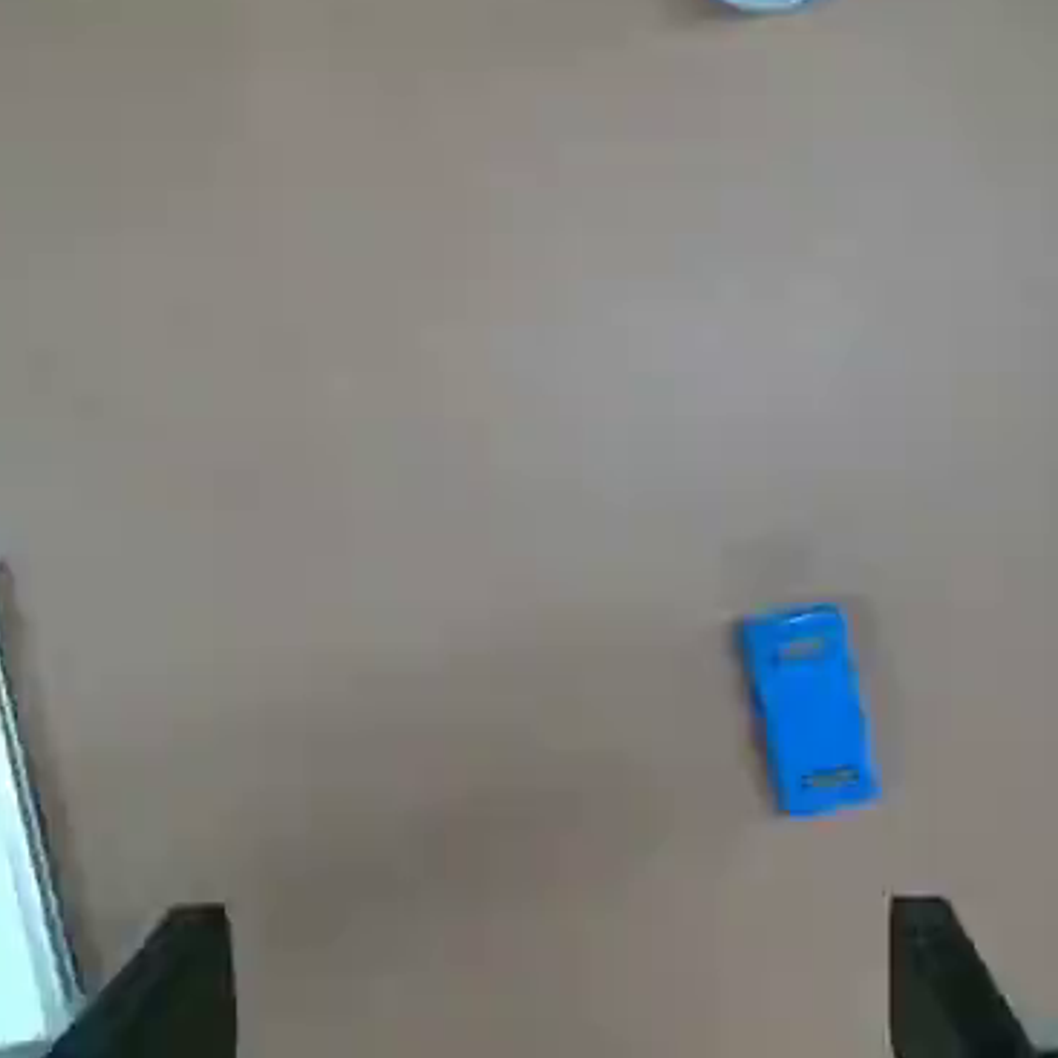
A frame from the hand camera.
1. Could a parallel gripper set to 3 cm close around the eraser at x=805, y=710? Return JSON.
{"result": false}
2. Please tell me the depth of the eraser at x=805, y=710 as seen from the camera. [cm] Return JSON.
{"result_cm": 59.5}
